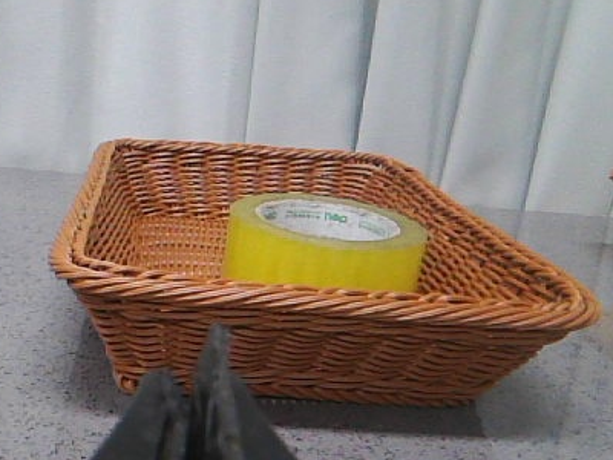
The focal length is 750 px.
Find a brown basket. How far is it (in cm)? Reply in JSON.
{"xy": [138, 250], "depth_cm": 51.7}
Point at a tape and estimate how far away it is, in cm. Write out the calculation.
Position in the image: (287, 236)
Edge pixels: (227, 233), (424, 249)
Span in pixels = √((424 - 227)² + (249 - 233)²) = 198 px
Real span ≈ 10.6 cm
Depth = focal length · real span / span in pixels = 750 · 10.6 / 198 = 40.2 cm
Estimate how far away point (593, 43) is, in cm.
75.4
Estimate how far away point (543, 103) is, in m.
0.79
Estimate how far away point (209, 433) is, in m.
0.10
